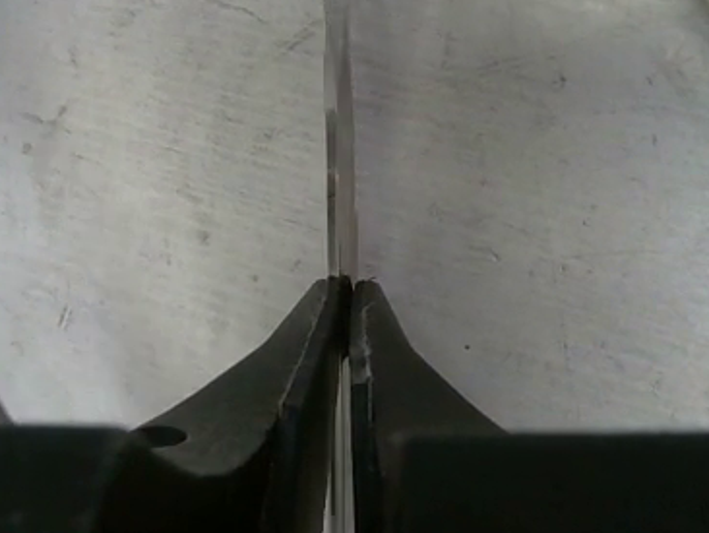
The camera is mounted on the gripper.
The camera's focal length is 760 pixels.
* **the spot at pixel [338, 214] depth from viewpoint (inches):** 7
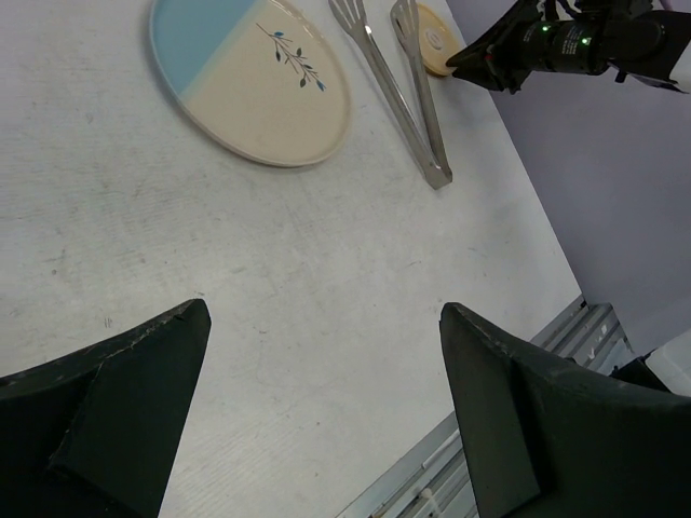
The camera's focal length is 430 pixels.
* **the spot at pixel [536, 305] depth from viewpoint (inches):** 23
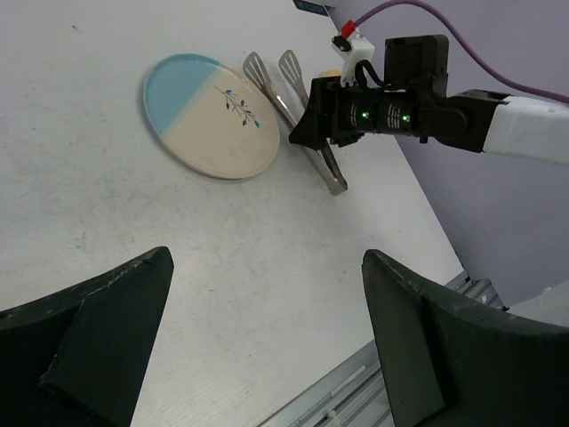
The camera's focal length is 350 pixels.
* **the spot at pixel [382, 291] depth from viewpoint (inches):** 5
